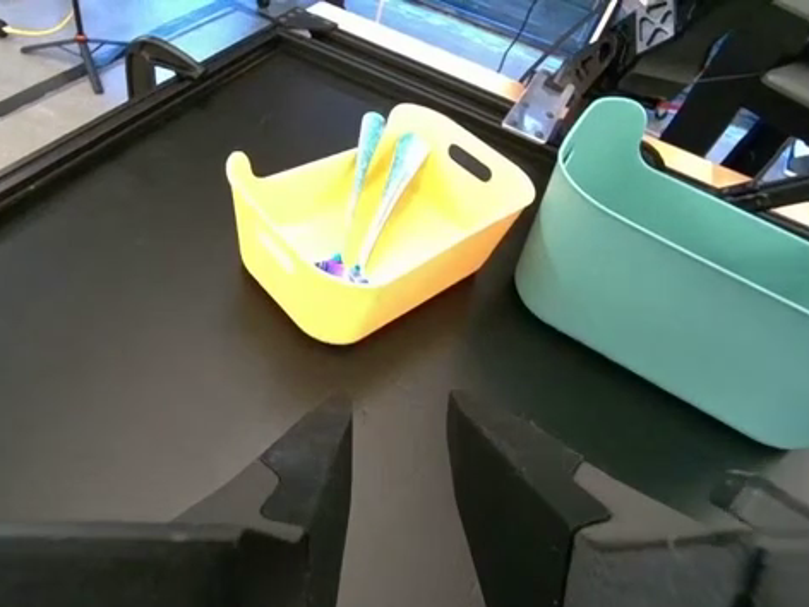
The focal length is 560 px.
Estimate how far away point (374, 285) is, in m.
0.304
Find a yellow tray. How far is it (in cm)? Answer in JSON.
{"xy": [456, 211], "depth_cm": 46.1}
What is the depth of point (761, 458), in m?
0.377
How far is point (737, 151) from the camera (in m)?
0.837
